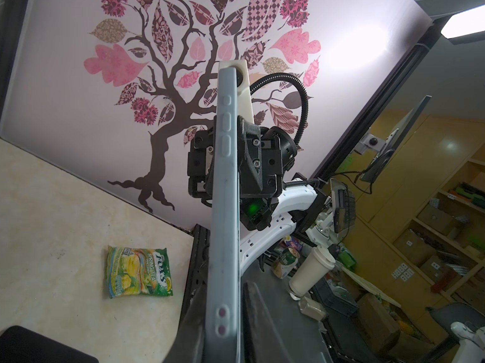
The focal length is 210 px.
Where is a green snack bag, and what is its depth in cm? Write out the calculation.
Position in the image: (137, 270)
Edge pixels: (105, 272), (169, 270)
Apparent size = √((169 − 105)² + (272 − 270)²) = 64 px
Physical size ≈ 14.6 cm
Distance = focal length × physical size / apparent size = 210 × 14.6 / 64 = 47.9 cm
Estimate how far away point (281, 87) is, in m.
0.672
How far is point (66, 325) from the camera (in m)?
0.364
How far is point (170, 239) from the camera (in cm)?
67.7
